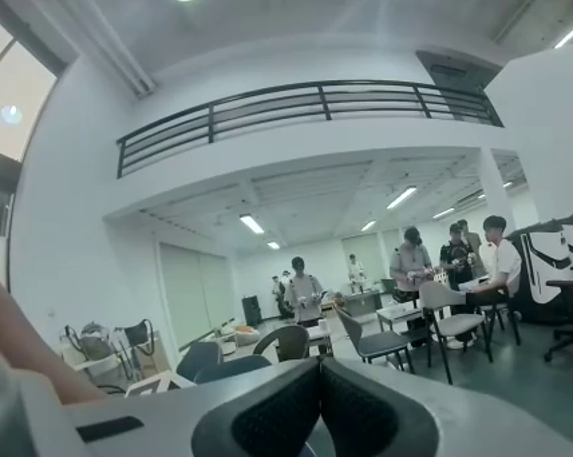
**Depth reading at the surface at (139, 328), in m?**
2.00 meters

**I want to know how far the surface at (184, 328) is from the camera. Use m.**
4.01 meters

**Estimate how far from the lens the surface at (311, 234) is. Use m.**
6.92 meters

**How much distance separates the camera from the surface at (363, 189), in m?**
4.05 meters

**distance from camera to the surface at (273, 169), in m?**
2.62 meters

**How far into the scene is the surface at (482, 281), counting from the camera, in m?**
1.70 meters

